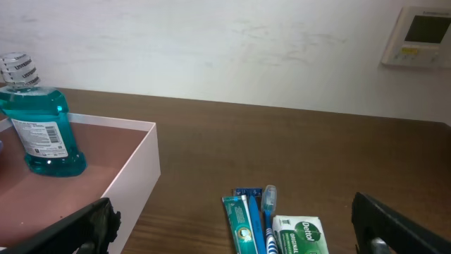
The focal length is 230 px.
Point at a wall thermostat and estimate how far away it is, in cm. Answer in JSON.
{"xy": [418, 46], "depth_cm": 53.4}
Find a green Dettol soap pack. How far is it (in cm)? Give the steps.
Location: (298, 229)
Edges: (275, 234), (323, 234)
Size in the image = 323 - 275 = 48 px
Real size ≈ 5.2 cm
Distance from the camera = focal length × real size / size in the image = 230 × 5.2 / 48 = 24.9 cm
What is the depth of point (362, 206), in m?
0.09
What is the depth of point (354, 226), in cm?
9.2
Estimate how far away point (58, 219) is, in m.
0.27
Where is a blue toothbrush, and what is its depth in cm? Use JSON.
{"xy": [270, 194], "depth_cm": 30.6}
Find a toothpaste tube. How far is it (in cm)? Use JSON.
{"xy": [235, 203], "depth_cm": 30.5}
